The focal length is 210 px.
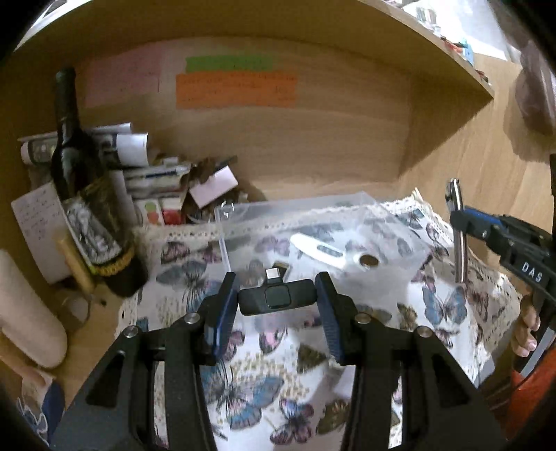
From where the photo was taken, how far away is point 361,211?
1.209ft

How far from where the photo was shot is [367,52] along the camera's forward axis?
26.1 centimetres

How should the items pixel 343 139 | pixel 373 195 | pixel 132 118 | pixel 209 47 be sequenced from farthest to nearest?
pixel 373 195 > pixel 343 139 > pixel 132 118 > pixel 209 47

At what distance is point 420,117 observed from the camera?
38.5 centimetres

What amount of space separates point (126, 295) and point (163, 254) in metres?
0.086

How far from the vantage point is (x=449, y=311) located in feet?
0.746

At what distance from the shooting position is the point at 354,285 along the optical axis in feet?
0.904

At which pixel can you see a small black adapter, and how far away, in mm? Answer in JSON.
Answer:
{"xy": [277, 301], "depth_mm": 111}

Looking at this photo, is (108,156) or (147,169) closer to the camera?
(108,156)

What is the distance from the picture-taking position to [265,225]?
362 mm

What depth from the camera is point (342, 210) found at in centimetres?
39.1

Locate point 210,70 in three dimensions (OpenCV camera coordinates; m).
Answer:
(-0.109, -0.246, 0.265)

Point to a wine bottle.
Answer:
(80, 194)

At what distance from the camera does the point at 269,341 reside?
20.5 cm

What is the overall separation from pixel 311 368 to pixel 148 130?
41.2 centimetres

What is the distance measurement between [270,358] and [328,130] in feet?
1.300

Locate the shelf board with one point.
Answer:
[434,59]

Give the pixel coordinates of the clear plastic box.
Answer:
(299, 222)

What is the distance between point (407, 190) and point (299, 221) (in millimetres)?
324

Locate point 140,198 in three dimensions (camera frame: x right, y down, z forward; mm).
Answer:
(-181, -33, 239)

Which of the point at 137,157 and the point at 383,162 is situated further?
the point at 383,162

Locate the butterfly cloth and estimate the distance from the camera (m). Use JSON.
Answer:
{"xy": [243, 375], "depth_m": 0.171}
